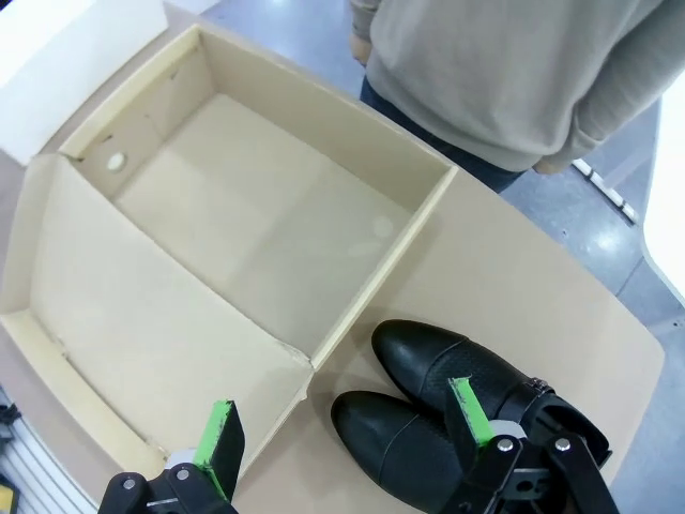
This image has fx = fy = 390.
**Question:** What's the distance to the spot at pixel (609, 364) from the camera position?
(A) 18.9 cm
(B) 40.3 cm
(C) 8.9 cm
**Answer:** B

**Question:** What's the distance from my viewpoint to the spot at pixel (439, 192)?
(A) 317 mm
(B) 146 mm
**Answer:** A

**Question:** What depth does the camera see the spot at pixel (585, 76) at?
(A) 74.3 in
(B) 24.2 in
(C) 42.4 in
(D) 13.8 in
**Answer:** D

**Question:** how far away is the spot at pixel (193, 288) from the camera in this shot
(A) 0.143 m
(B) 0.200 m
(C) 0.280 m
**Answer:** C

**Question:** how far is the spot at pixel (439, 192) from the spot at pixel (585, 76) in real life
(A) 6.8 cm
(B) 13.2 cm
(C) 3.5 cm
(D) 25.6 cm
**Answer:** D

